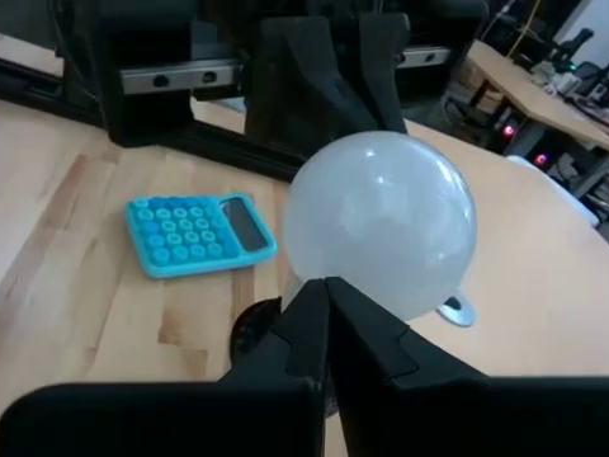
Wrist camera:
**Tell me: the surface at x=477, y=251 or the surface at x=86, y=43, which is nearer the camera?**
The surface at x=86, y=43.

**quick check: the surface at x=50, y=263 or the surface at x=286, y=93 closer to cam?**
The surface at x=286, y=93.

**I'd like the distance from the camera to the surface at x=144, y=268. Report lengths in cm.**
Approximately 41.1 centimetres.

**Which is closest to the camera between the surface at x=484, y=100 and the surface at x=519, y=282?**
The surface at x=519, y=282.

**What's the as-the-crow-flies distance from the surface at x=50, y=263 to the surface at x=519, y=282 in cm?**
Approximately 72.1 centimetres.

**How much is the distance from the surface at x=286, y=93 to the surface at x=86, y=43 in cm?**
Approximately 7.4 centimetres.

